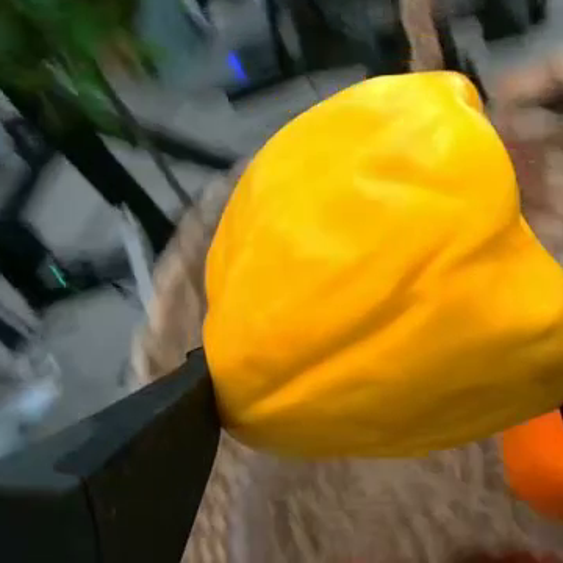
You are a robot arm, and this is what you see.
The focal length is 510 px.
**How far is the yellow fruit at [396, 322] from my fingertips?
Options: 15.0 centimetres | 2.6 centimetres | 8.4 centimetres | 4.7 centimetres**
2.6 centimetres

